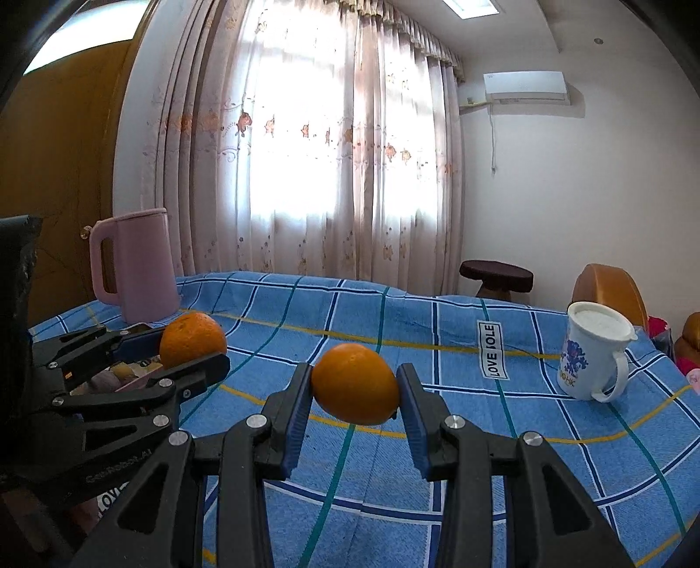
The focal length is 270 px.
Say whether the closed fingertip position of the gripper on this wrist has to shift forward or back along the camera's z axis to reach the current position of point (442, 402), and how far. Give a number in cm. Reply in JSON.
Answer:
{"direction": "back", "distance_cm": 4.2}

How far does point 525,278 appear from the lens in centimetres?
164.1

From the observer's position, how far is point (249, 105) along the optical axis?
0.903 m

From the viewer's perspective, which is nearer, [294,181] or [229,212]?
[229,212]

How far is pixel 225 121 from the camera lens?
2.938 ft

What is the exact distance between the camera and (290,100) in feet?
3.394

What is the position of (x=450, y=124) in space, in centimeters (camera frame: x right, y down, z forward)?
(86.7, -156.4, 188.8)

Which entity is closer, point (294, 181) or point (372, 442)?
point (372, 442)

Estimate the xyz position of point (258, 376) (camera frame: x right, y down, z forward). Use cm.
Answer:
(-10.8, 8.8, 28.6)

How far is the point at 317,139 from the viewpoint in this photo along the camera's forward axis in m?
1.206

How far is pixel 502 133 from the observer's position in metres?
1.815

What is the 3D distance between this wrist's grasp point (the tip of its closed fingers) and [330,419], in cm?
12.5

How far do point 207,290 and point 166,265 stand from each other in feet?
0.340

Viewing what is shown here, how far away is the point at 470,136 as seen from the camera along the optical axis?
203.5cm

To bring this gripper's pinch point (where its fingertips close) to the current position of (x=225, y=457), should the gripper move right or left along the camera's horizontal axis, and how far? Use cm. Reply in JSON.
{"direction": "left", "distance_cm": 3.6}

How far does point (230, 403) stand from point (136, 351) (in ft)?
0.425

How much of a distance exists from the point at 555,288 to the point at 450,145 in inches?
60.86

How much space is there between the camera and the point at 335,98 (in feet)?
3.818

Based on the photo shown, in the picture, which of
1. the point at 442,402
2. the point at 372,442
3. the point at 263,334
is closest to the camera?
the point at 442,402

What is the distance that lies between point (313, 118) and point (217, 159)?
21.65 inches

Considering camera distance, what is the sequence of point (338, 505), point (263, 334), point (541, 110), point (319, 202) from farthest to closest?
point (541, 110) > point (319, 202) > point (263, 334) > point (338, 505)

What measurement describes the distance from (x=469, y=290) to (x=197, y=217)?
2149 mm

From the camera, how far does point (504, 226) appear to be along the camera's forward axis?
206.7 cm

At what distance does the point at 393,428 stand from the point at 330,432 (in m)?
0.056

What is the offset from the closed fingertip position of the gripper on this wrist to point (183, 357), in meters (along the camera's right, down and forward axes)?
(-0.099, -0.004, 0.002)

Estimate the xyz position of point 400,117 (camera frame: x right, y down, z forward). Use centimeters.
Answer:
(33.3, -127.2, 153.0)

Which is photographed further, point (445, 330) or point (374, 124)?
point (374, 124)
